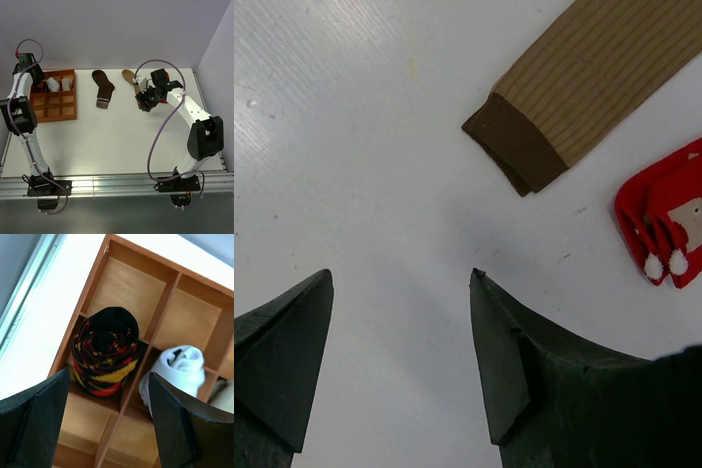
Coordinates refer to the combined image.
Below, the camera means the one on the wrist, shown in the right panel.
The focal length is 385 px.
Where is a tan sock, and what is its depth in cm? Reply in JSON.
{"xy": [591, 83], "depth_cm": 23.9}
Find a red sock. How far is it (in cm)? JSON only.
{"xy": [674, 219], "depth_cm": 26.6}
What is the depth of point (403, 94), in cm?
24.6
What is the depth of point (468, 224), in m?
0.273
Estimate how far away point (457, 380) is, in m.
0.313
